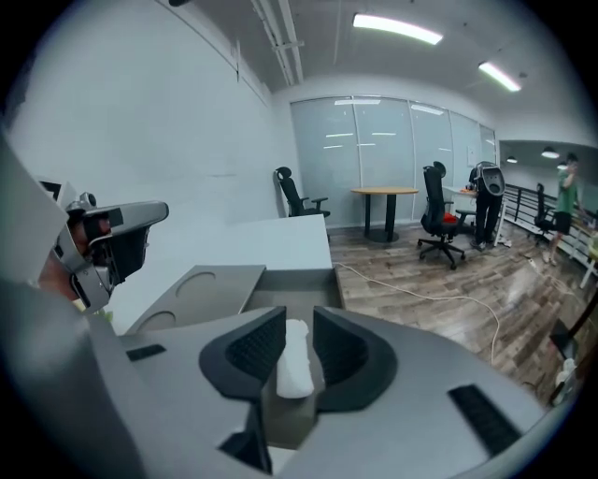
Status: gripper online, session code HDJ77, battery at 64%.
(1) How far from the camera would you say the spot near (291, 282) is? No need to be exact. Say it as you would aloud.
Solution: Twenty-five centimetres.
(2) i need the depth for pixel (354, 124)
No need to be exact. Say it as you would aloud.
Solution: One hundred eighty-nine centimetres.
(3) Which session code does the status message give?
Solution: The session code is HDJ77.
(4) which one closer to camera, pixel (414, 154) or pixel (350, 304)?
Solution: Pixel (350, 304).
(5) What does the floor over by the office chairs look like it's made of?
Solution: It looks like wood planks, or something made to resemble them.
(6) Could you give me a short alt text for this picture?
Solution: Fisheye view from a gripper holding a small white object in an office, with people in the background.
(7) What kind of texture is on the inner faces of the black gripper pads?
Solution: A fine, grid-like texture
